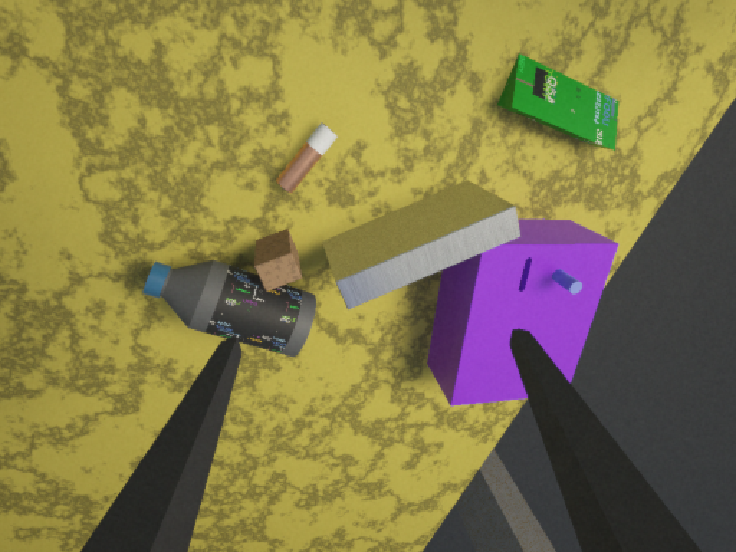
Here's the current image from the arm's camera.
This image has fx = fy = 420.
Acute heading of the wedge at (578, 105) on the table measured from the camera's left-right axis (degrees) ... 19 deg
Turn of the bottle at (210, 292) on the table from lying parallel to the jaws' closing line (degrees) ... 29 deg
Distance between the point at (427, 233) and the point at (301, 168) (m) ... 0.124 metres
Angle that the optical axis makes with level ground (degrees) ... 62 deg
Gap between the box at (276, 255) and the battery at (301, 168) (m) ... 0.037 metres
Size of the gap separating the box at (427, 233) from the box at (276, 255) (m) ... 0.026 metres
